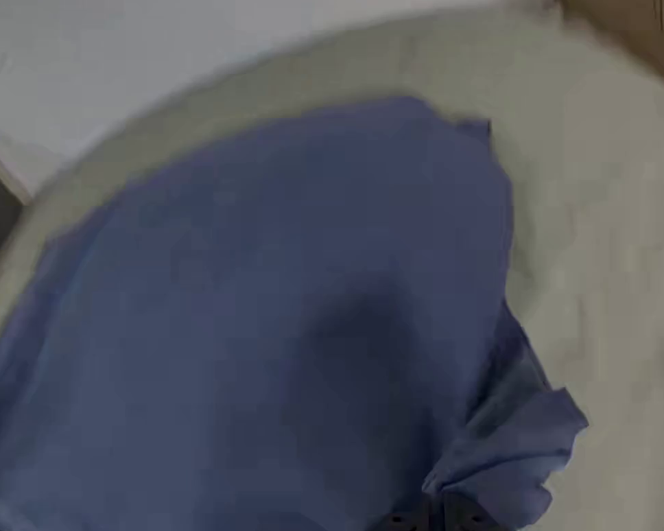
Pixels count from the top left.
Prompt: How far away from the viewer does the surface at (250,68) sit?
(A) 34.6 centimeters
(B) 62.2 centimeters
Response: B

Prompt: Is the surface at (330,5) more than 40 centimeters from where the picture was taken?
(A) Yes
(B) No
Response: A

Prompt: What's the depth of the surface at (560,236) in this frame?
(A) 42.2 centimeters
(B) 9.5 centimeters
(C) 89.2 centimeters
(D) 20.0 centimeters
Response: D

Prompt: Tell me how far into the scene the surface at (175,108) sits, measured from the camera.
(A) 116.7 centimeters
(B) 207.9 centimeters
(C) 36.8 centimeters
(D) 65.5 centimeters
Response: D

